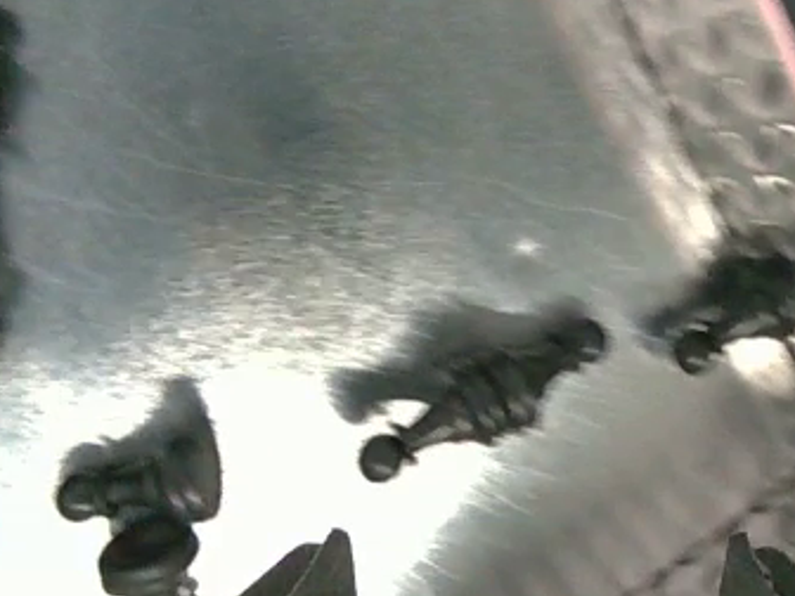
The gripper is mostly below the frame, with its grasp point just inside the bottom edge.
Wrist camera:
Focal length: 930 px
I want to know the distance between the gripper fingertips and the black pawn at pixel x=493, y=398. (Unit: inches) 2.2 in
